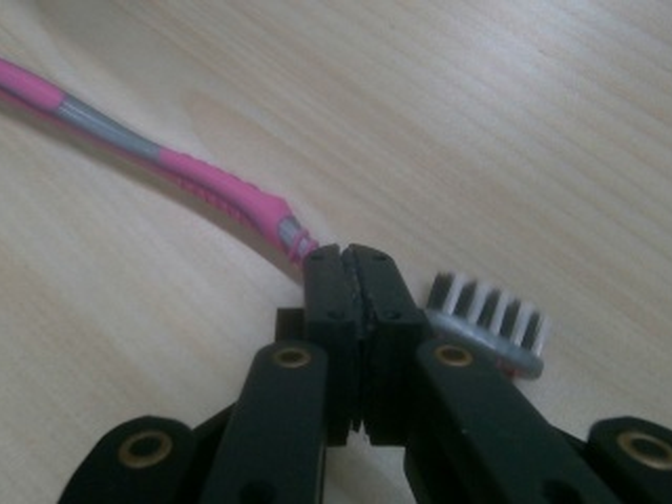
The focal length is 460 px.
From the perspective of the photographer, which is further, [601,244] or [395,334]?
[601,244]

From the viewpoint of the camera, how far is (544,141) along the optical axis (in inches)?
5.67

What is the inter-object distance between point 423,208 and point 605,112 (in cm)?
7.1

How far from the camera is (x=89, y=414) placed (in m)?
0.103

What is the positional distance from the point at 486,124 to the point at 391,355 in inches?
3.75

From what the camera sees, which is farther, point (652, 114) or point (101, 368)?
point (652, 114)

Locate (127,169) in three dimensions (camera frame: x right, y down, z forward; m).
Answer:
(-0.059, -0.024, 0.125)

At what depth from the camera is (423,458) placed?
71mm

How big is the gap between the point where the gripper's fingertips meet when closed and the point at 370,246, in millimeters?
17

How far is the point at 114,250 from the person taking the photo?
4.60 inches

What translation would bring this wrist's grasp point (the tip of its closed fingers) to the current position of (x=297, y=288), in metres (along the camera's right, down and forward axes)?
(-0.010, 0.003, 0.001)

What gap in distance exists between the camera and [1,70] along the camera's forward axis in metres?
0.124

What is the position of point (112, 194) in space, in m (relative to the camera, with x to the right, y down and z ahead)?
(-0.062, -0.016, 0.122)

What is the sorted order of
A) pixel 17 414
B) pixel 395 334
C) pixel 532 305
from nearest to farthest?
pixel 395 334 < pixel 17 414 < pixel 532 305

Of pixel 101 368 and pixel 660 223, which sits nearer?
pixel 101 368

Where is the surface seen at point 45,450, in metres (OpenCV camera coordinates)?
(-0.067, 0.046, 0.099)

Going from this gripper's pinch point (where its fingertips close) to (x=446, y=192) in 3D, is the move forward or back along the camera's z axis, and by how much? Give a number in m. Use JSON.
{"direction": "forward", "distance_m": 0.021}

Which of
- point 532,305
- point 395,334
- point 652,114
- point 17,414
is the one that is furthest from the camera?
point 652,114

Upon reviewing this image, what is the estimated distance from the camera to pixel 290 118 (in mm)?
137

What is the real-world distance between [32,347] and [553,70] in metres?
0.174

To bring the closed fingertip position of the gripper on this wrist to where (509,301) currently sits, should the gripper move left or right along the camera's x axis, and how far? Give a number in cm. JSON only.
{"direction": "right", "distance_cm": 4.5}

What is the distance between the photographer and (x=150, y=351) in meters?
0.109

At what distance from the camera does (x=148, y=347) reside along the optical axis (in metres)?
0.109

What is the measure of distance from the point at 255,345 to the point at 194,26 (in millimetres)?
106

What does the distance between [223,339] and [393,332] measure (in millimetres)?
53

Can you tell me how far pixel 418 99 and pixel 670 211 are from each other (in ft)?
0.261

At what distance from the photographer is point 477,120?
14.4 centimetres
